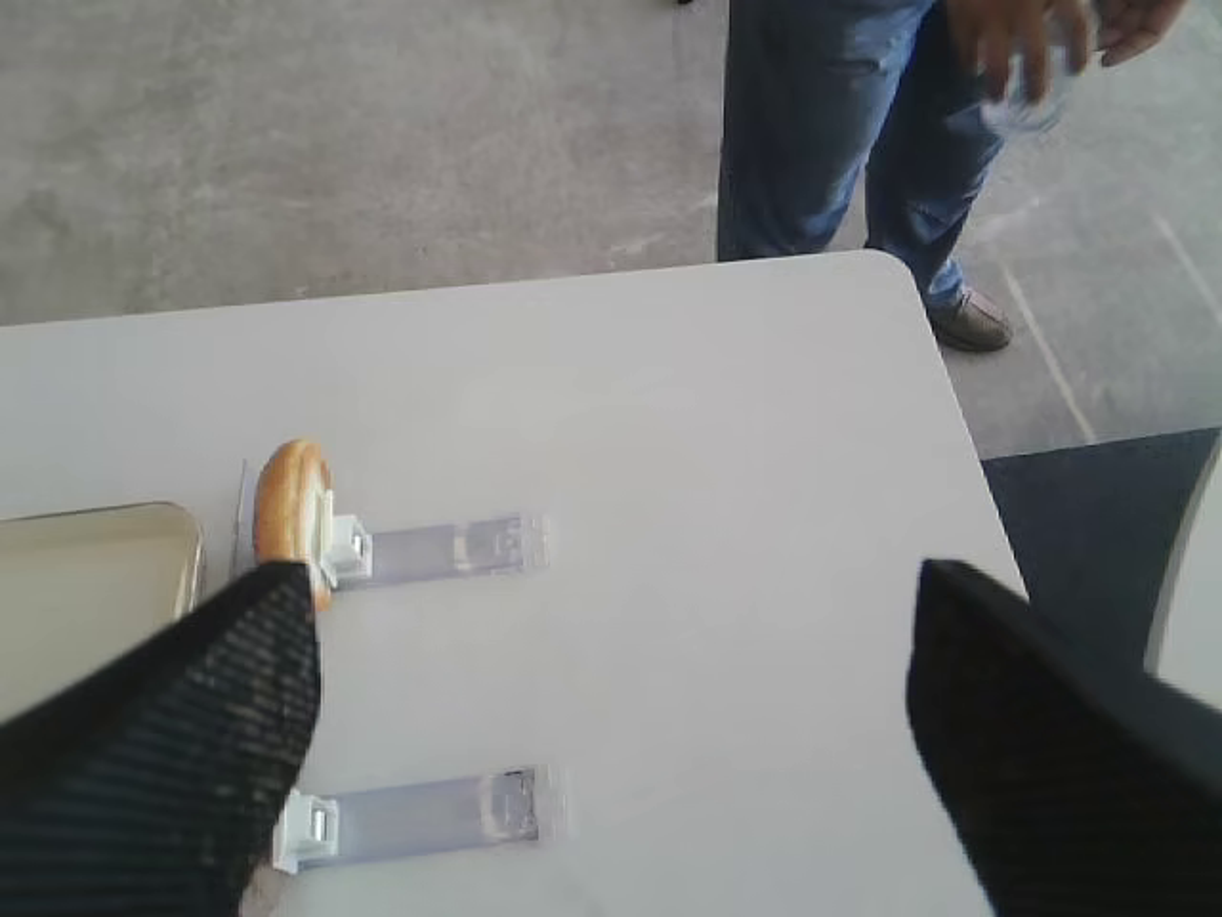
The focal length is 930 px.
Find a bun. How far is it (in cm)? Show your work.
Pixel: (294, 482)
Edges: (254, 524), (317, 525)
Size in pixels = √((317 - 254)² + (525 - 524)²) = 63 px
Physical size ≈ 3.1 cm
Distance = focal length · physical size / size in pixels = 930 · 3.1 / 63 = 45.8 cm
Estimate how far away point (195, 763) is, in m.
0.090
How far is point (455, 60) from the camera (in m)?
2.065
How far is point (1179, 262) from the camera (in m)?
1.735
